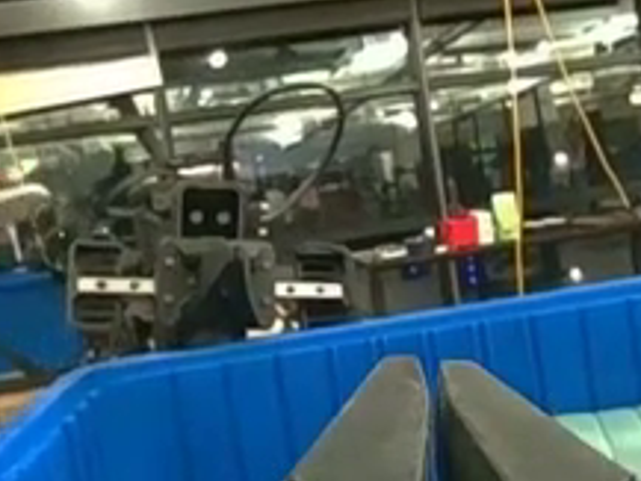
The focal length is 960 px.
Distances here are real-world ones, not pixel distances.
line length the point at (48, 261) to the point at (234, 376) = 164.6 cm
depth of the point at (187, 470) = 56.5 cm
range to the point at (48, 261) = 212.8 cm
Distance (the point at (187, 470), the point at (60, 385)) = 9.2 cm
